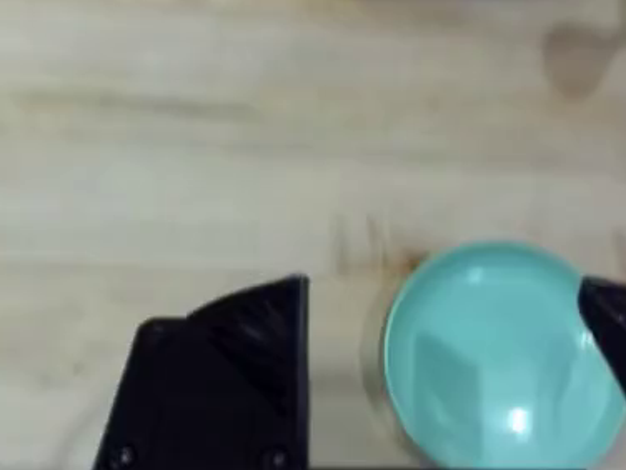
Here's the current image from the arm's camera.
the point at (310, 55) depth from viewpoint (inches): 20
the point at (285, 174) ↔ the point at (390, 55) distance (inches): 6
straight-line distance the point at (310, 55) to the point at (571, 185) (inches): 9
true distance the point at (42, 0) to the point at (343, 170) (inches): 11
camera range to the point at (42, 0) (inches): 20
